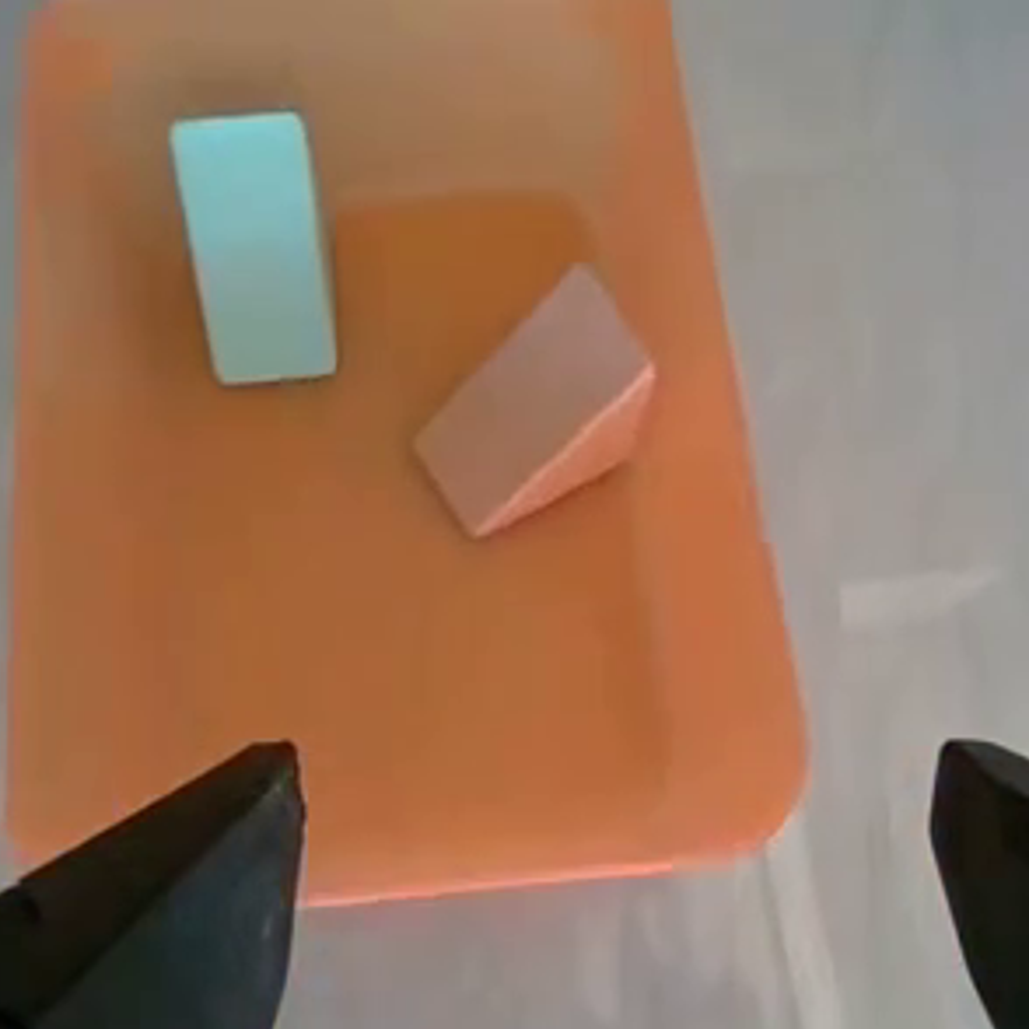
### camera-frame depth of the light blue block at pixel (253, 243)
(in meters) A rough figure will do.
Roughly 0.25 meters.

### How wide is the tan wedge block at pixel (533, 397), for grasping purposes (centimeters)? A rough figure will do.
Around 4 centimeters across.

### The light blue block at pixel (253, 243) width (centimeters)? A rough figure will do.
Probably around 3 centimeters.

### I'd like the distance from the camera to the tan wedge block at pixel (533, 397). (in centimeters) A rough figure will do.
Depth: 24 centimeters.

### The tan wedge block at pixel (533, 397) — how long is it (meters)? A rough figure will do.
Looks like 0.06 meters.

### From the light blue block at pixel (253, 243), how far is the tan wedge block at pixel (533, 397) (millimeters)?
My estimate is 72 millimeters.

